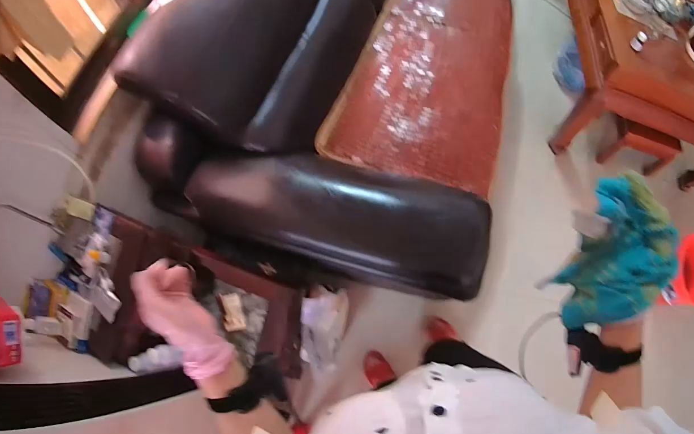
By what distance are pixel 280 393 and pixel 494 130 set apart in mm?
985

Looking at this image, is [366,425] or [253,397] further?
[253,397]

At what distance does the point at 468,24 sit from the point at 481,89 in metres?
0.33

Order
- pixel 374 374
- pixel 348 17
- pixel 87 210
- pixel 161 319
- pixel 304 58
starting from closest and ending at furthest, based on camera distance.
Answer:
pixel 161 319 → pixel 87 210 → pixel 304 58 → pixel 348 17 → pixel 374 374

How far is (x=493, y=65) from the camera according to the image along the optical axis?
1.12m

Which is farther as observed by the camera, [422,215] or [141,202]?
[141,202]

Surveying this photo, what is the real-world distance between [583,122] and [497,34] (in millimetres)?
520

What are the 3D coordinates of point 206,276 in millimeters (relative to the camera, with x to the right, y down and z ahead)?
(-387, 170, 904)

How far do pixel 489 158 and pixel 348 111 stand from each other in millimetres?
470

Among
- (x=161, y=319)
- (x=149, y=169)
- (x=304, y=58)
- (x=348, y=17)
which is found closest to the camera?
(x=161, y=319)

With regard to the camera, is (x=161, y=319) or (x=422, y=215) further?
(x=422, y=215)

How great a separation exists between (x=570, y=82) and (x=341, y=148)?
1259 mm

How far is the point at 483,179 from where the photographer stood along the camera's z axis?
39.69 inches

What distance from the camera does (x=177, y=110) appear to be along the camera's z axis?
76.4cm

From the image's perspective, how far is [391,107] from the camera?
3.680ft

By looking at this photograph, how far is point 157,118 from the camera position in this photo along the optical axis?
81.5 cm

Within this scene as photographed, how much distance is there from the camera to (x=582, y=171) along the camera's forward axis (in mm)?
1363

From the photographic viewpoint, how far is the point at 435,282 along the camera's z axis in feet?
2.67

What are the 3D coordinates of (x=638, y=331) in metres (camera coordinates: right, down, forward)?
(0.346, 0.152, 0.296)

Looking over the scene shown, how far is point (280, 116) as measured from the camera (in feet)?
2.97

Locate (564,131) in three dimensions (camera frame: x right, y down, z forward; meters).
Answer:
(0.950, -0.353, 1.278)

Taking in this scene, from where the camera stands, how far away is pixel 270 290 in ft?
2.83

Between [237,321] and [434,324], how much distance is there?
0.76 meters
